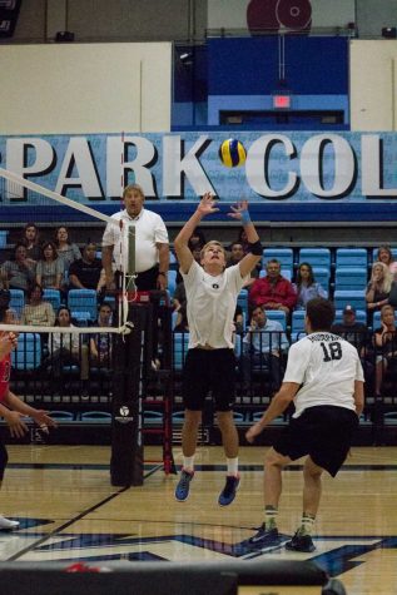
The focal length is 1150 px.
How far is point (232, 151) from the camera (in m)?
11.562
